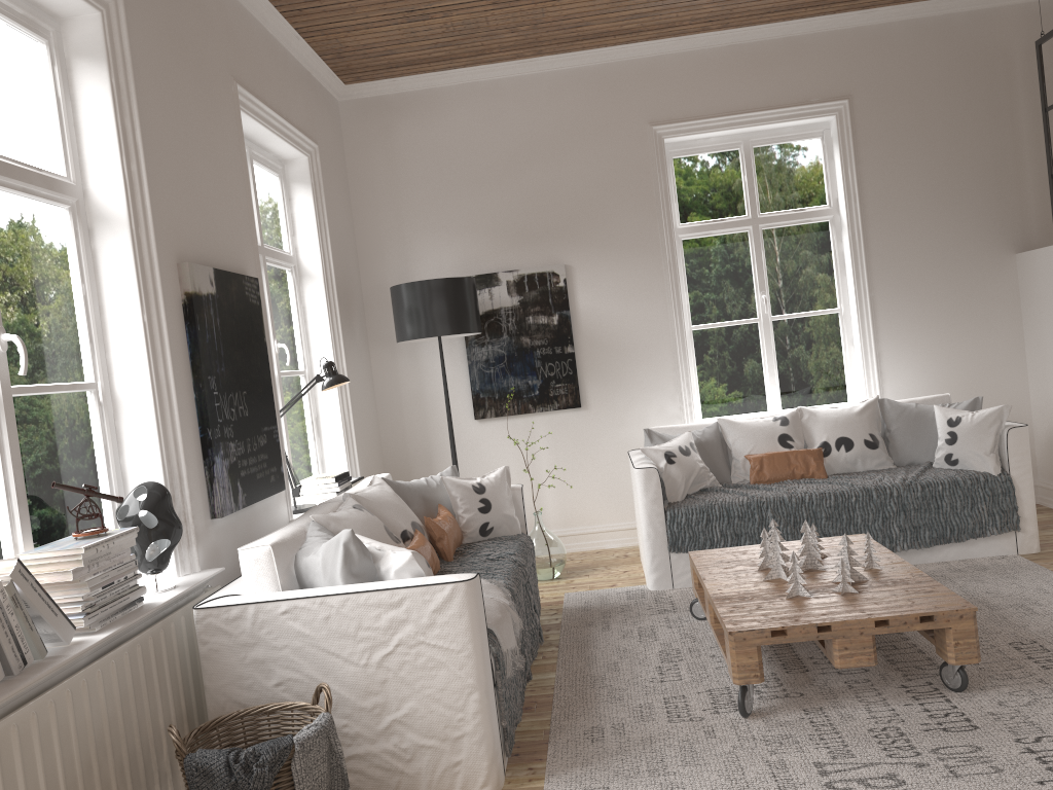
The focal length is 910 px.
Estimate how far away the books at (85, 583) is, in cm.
252.8
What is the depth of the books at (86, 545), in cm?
250.4
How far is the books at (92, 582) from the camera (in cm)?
252.1
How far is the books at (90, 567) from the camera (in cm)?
249.5
